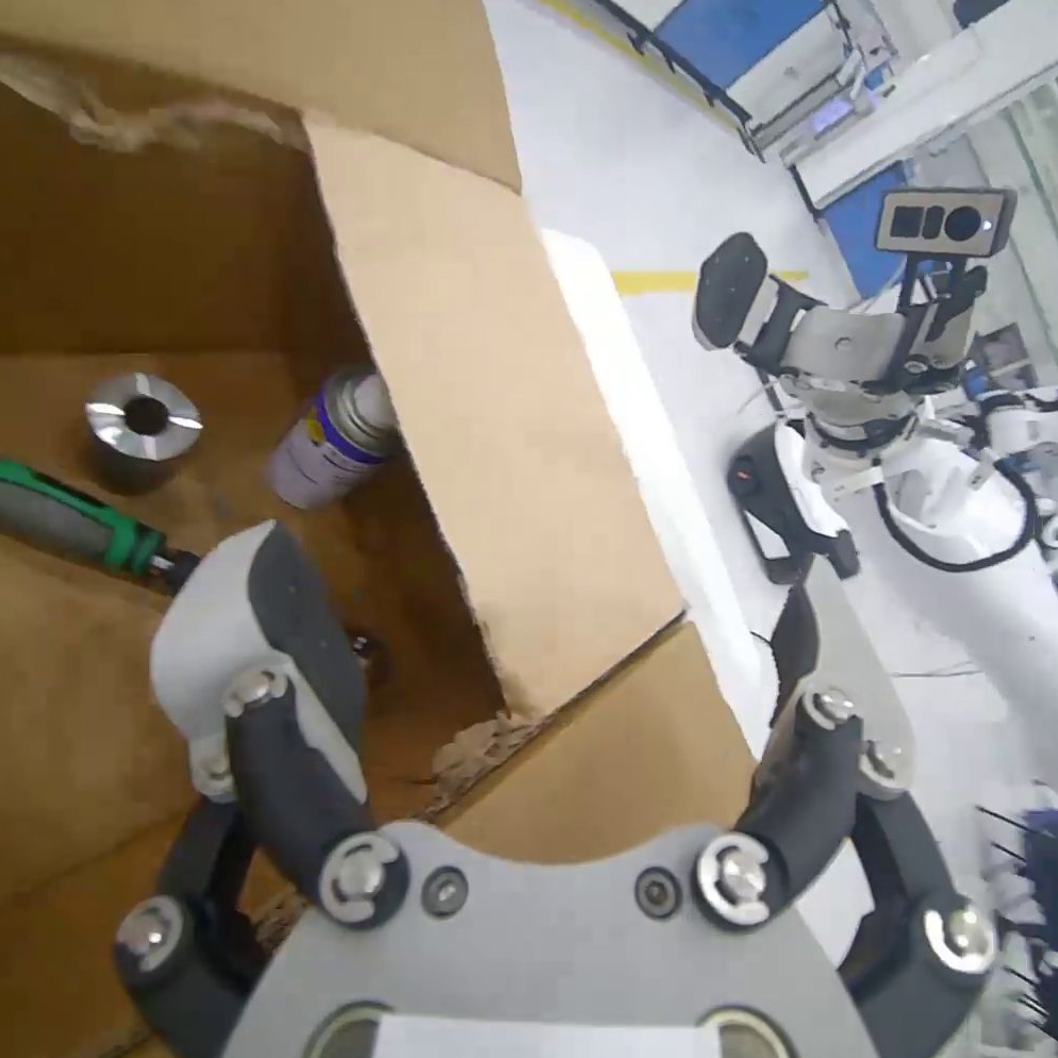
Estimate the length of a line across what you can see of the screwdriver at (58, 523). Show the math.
Physical size ≈ 2.8 cm
Opposite edges: (46, 551), (75, 488)
Size in the image = √((75 − 46)² + (551 − 488)²) = 69 px
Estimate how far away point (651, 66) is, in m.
3.030
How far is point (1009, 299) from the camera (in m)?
5.438
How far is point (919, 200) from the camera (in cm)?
27.1
